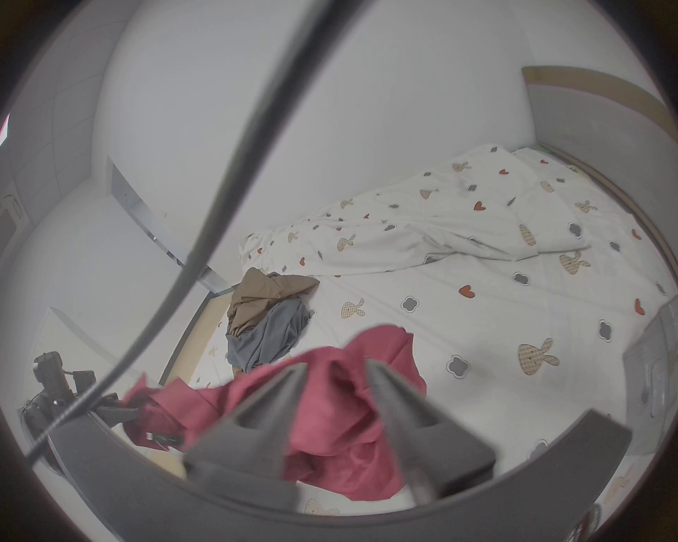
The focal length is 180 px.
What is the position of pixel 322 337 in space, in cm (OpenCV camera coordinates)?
(-5.0, 19.8, 52.9)

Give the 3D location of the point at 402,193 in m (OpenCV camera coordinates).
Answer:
(0.274, -0.337, 0.733)

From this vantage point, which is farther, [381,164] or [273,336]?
[381,164]

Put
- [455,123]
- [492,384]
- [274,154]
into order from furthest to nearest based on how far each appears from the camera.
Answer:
[274,154] → [455,123] → [492,384]

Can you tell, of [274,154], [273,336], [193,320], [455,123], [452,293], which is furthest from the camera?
[193,320]

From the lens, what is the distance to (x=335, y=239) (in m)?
0.73

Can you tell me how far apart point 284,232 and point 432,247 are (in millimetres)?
850

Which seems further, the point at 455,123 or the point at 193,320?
the point at 193,320

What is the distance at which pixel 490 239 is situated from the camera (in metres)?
0.37

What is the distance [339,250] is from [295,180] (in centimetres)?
60.2

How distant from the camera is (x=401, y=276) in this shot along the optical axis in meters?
0.53

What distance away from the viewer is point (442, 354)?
324mm

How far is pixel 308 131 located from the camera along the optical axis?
779 mm

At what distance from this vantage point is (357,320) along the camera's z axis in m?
0.51

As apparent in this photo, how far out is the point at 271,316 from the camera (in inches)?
21.50

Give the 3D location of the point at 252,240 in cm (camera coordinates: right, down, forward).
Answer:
(-61.2, -21.3, 121.3)

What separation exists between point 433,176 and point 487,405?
80.9 cm

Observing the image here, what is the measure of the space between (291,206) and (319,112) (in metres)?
0.59

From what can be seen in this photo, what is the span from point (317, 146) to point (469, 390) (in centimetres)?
109.1

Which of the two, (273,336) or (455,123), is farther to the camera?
(455,123)

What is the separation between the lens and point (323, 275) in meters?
0.74

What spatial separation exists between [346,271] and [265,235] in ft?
2.47

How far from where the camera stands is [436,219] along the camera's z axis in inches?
19.71
